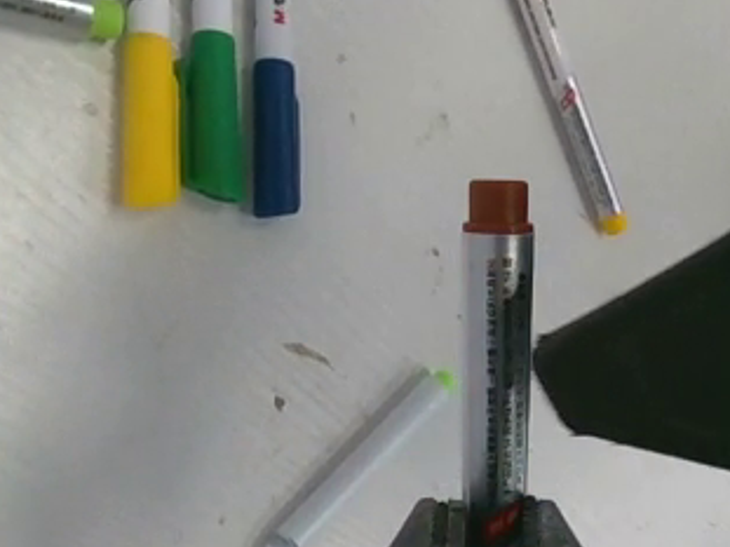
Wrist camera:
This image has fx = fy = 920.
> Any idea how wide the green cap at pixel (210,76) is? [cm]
1.4 centimetres.
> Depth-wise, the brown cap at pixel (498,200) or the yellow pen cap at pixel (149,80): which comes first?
The brown cap.
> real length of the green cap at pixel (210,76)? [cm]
4.1 centimetres.
